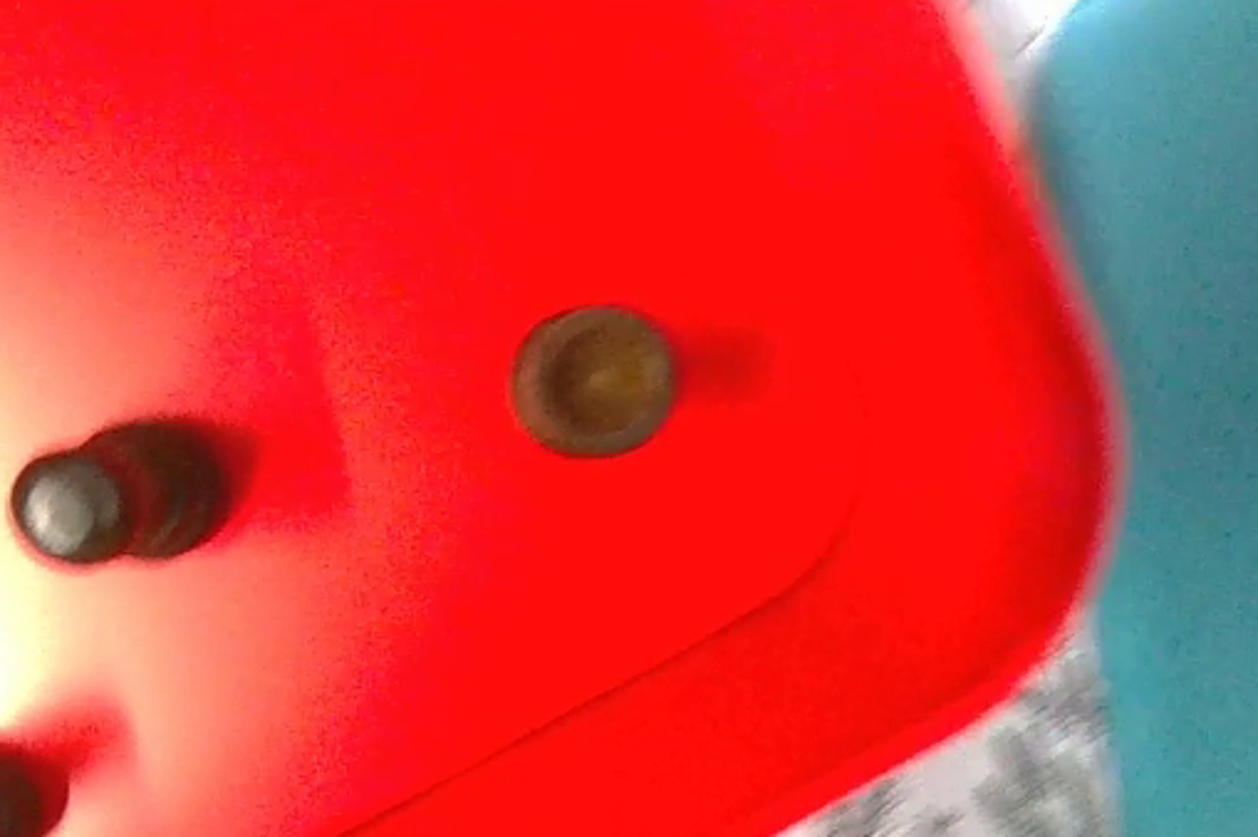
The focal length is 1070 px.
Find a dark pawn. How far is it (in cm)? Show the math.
Location: (122, 496)
Endpoints: (114, 430), (123, 556)
Apparent size = sqrt((123 - 114)^2 + (556 - 430)^2) = 126 px
True size ≈ 1.4 cm
Depth = focal length * true size / apparent size = 1070 * 1.4 / 126 = 11.9 cm
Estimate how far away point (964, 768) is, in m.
0.141
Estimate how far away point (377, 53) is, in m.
0.118
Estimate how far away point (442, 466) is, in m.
0.124
